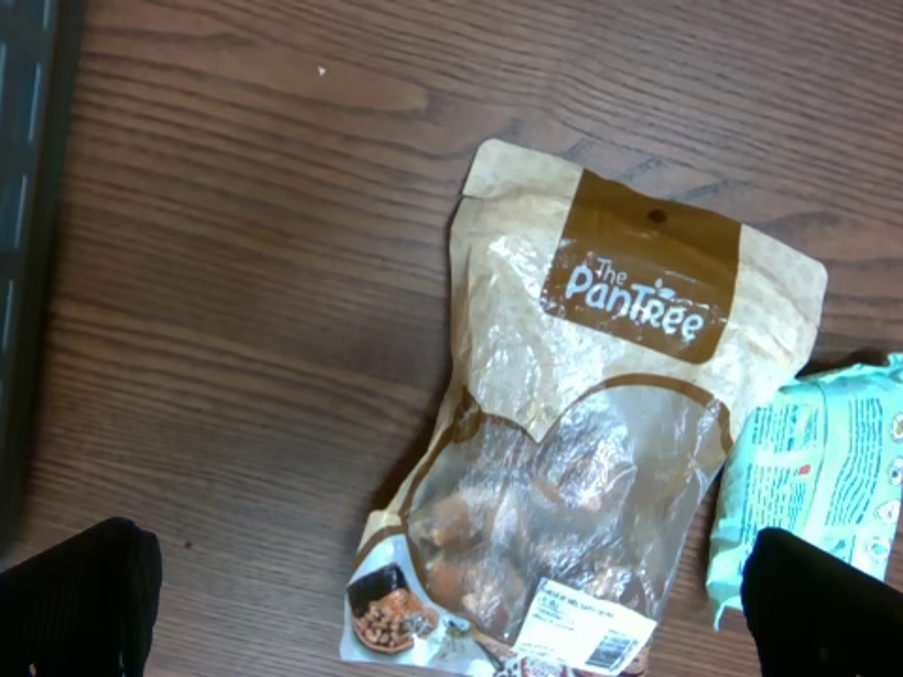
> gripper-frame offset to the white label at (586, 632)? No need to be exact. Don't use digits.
fifty-nine millimetres right, one hundred forty-six millimetres down, one hundred one millimetres forward
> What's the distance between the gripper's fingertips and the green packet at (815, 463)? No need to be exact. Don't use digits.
two hundred twenty-five millimetres
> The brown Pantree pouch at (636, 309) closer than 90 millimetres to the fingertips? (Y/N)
N
